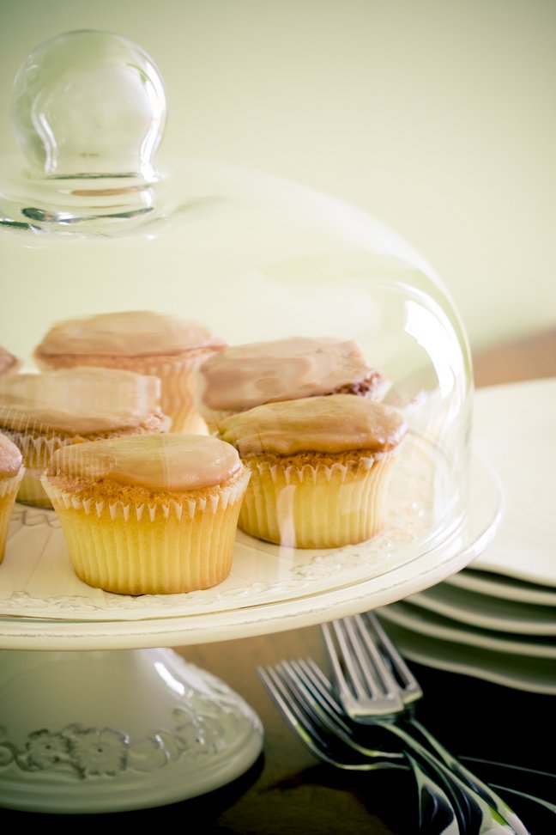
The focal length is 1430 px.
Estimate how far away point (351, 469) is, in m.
0.537
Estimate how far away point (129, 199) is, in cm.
53.5
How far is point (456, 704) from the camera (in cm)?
59.6
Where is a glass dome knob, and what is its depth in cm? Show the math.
Location: (89, 107)
Edges: (14, 83), (161, 131)
Span in the image = sqrt((161 - 14)^2 + (131 - 83)^2) = 155 px
Real span ≈ 5.7 cm
Distance from the camera = focal length * real span / span in the image = 1430 * 5.7 / 155 = 52.6 cm
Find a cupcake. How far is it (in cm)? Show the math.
Location: (149, 510)
Edges: (53, 505), (237, 515)
Span in the image = sqrt((237 - 53)^2 + (515 - 505)^2) = 184 px
Real span ≈ 6.5 cm
Distance from the camera = focal length * real span / span in the image = 1430 * 6.5 / 184 = 50.5 cm
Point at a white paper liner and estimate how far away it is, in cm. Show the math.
Location: (151, 540)
Edges: (65, 540), (233, 540)
Span in the image = 233 - 65 = 168 px
Real span ≈ 5.9 cm
Distance from the camera = focal length * real span / span in the image = 1430 * 5.9 / 168 = 50.2 cm
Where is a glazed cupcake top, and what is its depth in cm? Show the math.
Location: (150, 462)
Edges: (51, 462), (239, 462)
Span in the image = 239 - 51 = 188 px
Real span ≈ 6.6 cm
Distance from the camera = focal length * real span / span in the image = 1430 * 6.6 / 188 = 50.2 cm
